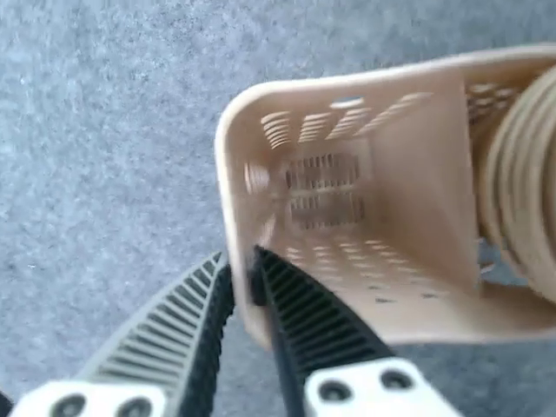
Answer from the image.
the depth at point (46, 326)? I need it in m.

0.26 m

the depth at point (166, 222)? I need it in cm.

25 cm

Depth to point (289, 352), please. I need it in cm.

9 cm

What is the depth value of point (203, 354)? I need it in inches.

4 in

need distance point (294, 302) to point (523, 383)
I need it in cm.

23 cm

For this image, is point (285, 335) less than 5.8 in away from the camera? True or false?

True

